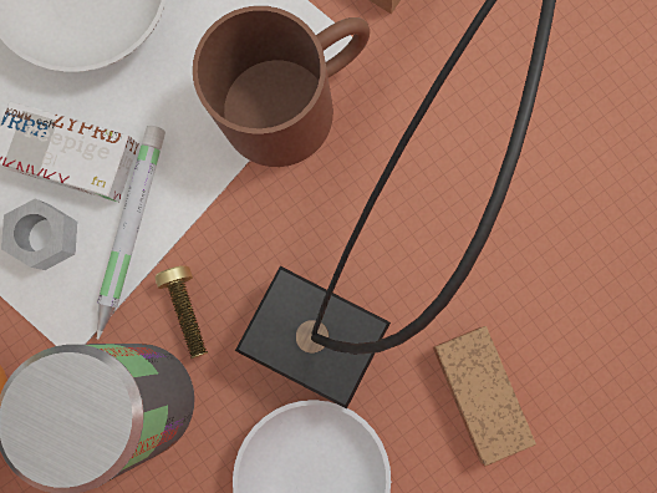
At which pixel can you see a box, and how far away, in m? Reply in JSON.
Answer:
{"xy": [64, 151], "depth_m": 0.465}

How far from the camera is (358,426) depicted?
1.420 feet

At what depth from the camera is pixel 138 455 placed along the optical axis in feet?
1.204

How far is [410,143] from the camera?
18.69 inches

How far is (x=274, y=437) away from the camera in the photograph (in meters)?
0.445

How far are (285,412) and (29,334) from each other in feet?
0.591

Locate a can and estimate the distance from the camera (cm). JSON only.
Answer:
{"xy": [91, 413], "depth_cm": 35.4}

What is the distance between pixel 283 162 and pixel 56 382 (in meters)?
0.195

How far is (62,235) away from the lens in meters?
0.458

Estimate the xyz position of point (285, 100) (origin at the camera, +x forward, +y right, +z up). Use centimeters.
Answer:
(47.8, -2.8, 9.9)

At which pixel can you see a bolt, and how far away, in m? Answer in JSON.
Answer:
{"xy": [183, 306], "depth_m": 0.453}

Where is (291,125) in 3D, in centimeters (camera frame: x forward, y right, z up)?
(40.1, -2.0, 6.9)

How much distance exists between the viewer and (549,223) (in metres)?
0.461

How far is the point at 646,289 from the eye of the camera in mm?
451

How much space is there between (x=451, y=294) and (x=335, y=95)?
23.3 centimetres

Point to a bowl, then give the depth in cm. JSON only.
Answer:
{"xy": [311, 481], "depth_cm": 44.5}

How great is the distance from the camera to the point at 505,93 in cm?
47.5
